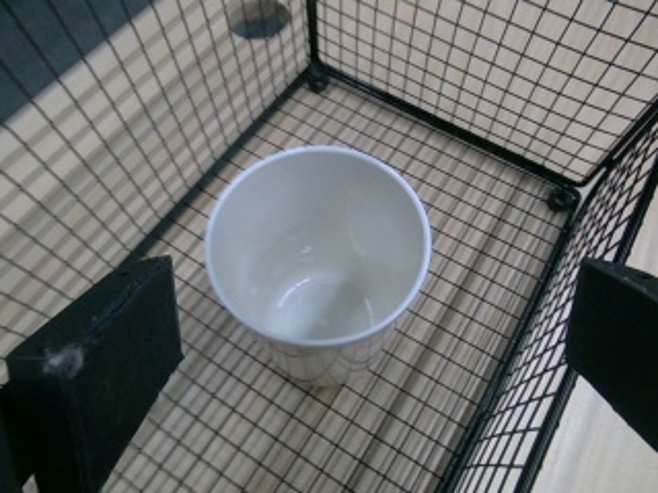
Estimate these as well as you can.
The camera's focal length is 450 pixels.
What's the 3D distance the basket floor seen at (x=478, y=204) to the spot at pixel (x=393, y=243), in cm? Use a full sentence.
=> The distance from the basket floor seen at (x=478, y=204) to the spot at pixel (x=393, y=243) is 11.5 cm.
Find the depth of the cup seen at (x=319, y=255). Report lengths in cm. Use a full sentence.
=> The cup seen at (x=319, y=255) sits 23.6 cm from the camera.
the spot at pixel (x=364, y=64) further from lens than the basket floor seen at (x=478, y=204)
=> yes
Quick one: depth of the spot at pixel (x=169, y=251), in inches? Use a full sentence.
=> In camera coordinates, the spot at pixel (x=169, y=251) has a depth of 10.2 in.
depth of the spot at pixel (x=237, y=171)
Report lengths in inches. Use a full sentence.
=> Along the camera's viewing axis, the spot at pixel (x=237, y=171) is 11.2 in out.
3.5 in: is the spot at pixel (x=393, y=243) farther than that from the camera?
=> yes
